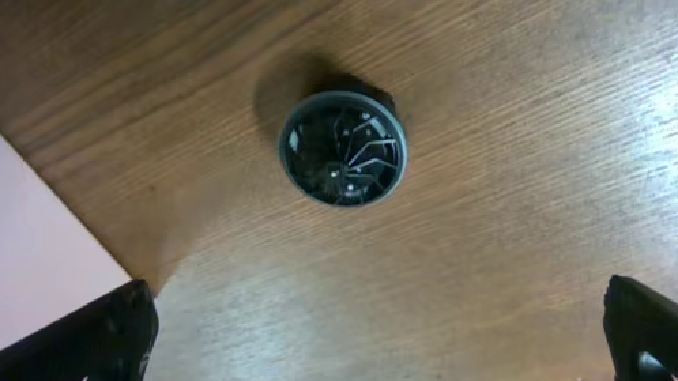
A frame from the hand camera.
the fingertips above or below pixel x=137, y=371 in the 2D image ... Above
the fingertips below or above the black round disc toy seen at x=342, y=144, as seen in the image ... Below
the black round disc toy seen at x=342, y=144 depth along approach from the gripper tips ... 86 millimetres
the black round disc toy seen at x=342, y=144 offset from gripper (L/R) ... Left: 10 millimetres
